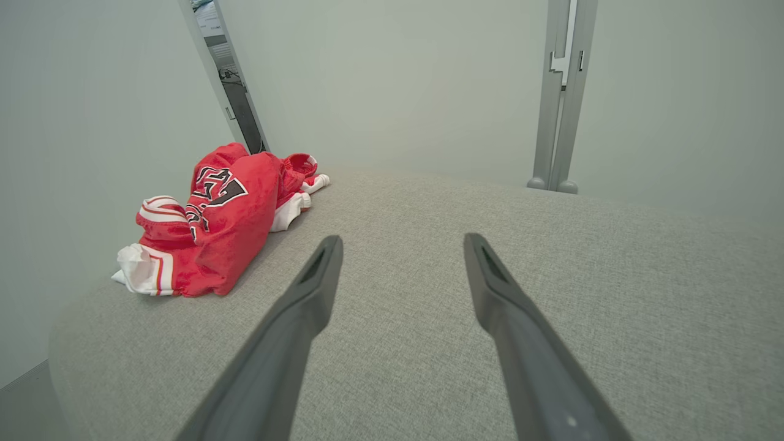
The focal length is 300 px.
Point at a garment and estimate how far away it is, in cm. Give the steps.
Position in the image: (271, 181)
Edges: (142, 292), (272, 155)
Apparent span = √((272 - 142)² + (292 - 155)²) = 189 px
True span ≈ 20.8 cm
Distance from the camera = focal length × true span / apparent span = 300 × 20.8 / 189 = 33.0 cm
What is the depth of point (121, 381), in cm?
25.3
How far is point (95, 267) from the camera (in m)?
0.677
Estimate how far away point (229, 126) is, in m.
0.867
